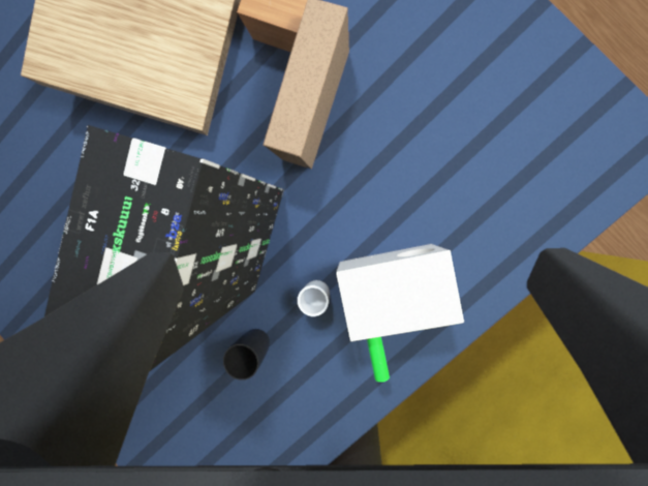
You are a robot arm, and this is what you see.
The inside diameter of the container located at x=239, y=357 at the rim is 3.5 centimeters.
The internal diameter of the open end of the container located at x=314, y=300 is 2.8 centimeters.
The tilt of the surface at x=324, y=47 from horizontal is 0 deg.
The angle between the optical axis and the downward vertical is 7 deg.
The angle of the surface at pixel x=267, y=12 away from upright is 90 deg.
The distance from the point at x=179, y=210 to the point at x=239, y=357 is 24.7 centimeters.
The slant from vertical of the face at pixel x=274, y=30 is 0 deg.
